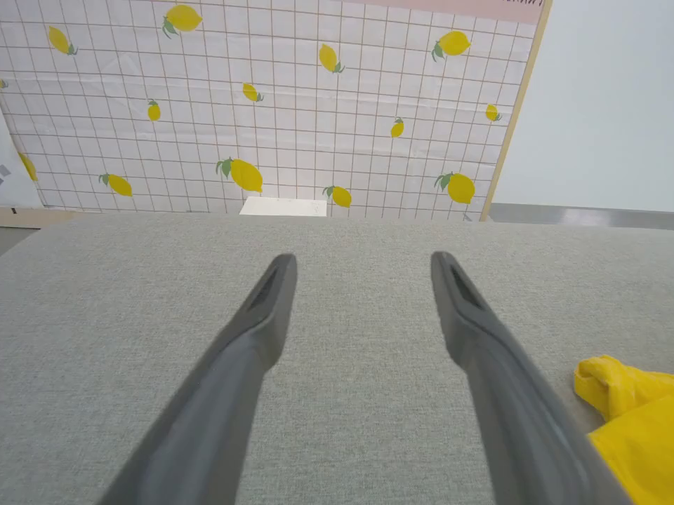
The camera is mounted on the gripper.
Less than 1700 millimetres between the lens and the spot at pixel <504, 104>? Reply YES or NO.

YES

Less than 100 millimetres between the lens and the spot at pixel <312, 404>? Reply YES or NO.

NO

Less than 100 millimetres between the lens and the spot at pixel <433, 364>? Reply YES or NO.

NO

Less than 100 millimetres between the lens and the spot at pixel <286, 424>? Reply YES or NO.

NO

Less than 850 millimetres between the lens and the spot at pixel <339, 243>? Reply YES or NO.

YES

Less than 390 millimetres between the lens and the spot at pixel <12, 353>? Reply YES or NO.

YES

